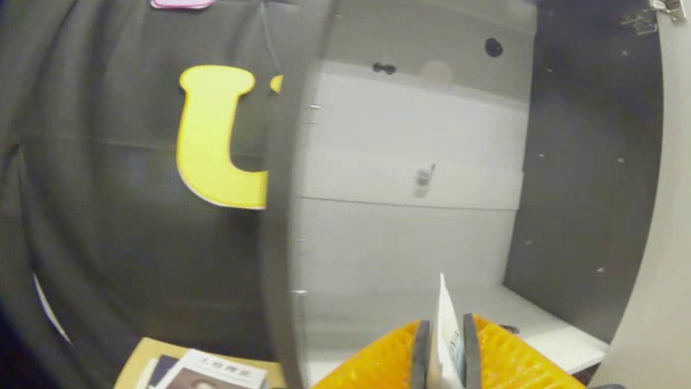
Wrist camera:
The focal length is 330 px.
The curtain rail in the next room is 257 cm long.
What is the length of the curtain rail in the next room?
The curtain rail in the next room is 257 cm long.
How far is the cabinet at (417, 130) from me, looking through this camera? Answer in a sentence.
The camera sees the cabinet at (417, 130) at a depth of 477 millimetres.
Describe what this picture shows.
A gripper with orange fingers is in front of an open, mostly empty cabinet with a pale back, beside a dark cloth with a yellow letter-like shape on it and some books below.
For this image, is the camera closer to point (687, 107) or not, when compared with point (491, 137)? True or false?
True.
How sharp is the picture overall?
Slightly blurry and soft.
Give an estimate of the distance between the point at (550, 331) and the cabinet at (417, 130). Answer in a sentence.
The segment joining the point at (550, 331) and the cabinet at (417, 130) has a length of 396 millimetres.
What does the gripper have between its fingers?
It is holding a thin, pale, flat item that looks like a booklet or some paper seen edge-on.
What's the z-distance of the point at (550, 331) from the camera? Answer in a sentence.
By my estimate, the point at (550, 331) is 344 millimetres from the camera.
